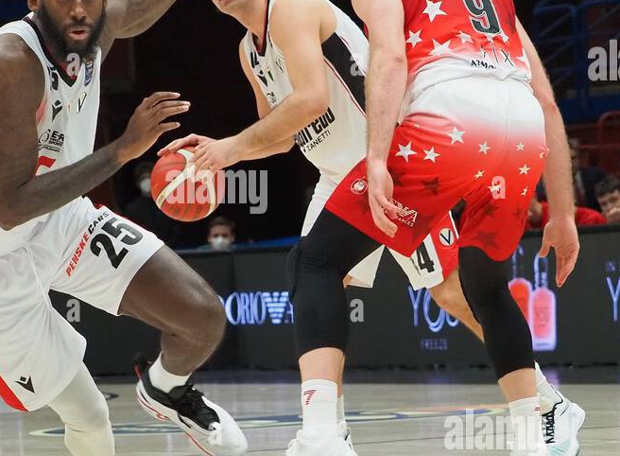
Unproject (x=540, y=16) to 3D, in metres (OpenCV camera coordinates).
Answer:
(2.93, -2.69, 22.17)

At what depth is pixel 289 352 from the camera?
15.0 meters

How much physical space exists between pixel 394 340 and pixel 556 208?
8398mm

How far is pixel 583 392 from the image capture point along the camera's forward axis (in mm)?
10848

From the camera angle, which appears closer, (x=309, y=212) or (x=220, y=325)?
(x=220, y=325)

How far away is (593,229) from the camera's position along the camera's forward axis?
1321cm

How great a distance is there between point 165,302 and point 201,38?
18.1 m

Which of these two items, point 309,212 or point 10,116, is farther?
point 309,212

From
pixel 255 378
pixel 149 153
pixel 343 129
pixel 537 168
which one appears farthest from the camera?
pixel 149 153

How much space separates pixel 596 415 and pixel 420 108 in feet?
13.0

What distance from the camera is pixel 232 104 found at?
23.3 meters

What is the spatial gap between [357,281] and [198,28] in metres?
16.7

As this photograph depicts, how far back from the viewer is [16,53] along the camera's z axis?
4.84 metres

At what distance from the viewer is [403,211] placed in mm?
5426

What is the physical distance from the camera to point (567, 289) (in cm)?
1348

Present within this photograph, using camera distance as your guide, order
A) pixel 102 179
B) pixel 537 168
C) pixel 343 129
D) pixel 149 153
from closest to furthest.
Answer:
pixel 102 179
pixel 537 168
pixel 343 129
pixel 149 153

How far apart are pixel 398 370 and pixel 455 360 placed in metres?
0.47

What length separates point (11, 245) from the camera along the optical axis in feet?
16.6

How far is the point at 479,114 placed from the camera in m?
5.51

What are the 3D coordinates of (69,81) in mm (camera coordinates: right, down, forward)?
(-702, -427, 5006)

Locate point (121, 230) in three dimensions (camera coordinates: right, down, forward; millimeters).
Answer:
(-580, 7, 5281)

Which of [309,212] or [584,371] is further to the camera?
[584,371]

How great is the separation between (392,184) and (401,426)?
3778mm
